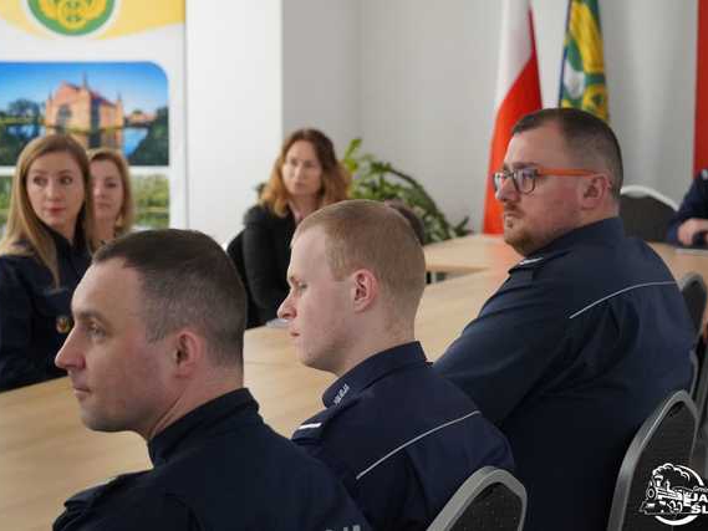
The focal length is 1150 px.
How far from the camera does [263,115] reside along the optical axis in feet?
23.4

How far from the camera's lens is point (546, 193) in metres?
2.49

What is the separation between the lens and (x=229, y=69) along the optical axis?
719 cm

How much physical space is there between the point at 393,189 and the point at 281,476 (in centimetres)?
620

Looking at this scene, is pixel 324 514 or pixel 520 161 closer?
pixel 324 514

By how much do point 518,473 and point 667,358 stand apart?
391mm

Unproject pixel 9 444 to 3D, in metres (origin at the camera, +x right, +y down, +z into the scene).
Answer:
(-0.69, 0.36, 2.31)

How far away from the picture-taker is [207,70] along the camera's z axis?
23.8 ft

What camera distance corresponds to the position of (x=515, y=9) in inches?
276

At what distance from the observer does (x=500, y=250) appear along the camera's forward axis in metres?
5.61

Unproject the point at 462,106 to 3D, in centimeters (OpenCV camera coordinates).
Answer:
(72, -106, 764)

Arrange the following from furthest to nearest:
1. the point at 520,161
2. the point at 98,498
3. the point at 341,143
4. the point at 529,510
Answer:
1. the point at 341,143
2. the point at 520,161
3. the point at 529,510
4. the point at 98,498

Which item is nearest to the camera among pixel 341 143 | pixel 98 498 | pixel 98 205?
pixel 98 498

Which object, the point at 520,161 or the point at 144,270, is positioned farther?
the point at 520,161

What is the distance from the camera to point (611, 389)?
2.16m

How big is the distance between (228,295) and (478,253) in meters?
4.16

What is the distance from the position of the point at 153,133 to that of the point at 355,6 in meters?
2.66

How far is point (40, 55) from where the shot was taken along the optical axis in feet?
18.1

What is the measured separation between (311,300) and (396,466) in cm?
33

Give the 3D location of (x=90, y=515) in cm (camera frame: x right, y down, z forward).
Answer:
(-30, 28, 129)

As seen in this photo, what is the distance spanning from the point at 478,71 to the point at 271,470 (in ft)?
21.3

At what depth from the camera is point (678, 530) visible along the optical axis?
208 centimetres

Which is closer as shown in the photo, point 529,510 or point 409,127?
point 529,510
